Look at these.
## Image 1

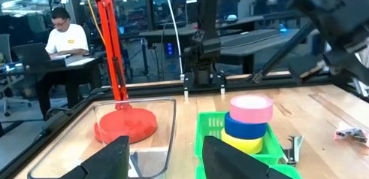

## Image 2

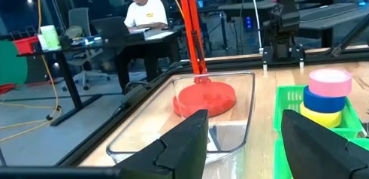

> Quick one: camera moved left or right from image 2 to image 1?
Right.
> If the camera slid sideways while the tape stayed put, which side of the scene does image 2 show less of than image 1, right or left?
Right.
